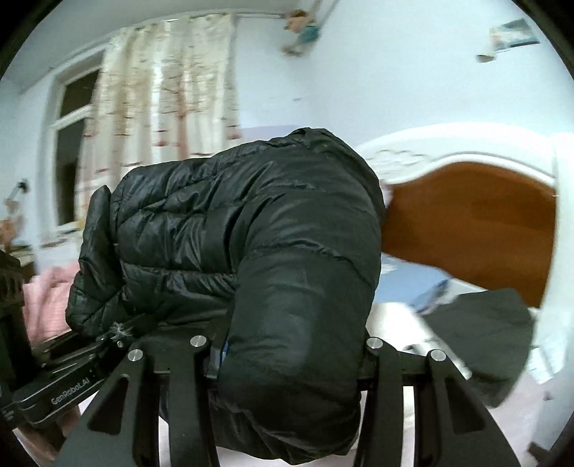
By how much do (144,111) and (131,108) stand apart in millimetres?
226

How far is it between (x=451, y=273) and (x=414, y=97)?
2.029 ft

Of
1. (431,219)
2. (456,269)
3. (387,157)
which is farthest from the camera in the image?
(387,157)

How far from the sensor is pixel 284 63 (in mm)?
1260

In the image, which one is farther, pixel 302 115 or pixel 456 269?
pixel 302 115

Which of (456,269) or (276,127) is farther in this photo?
(276,127)

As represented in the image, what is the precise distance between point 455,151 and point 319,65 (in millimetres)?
1131

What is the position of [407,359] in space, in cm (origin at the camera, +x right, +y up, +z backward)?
(4.7, -4.6, -6.8)

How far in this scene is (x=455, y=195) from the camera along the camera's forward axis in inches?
18.97

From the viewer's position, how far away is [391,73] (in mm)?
615

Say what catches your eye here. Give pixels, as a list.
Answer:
- dark grey garment (485, 341)
- curtained window (161, 100)

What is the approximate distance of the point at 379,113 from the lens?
0.765 metres

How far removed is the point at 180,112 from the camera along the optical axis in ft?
3.579

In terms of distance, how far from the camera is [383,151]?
2.489 feet

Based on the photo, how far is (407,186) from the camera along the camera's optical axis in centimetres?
66.6

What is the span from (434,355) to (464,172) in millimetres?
617

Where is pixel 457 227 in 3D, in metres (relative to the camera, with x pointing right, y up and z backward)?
(0.493, 0.043, -0.493)

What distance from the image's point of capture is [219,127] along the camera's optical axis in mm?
1177
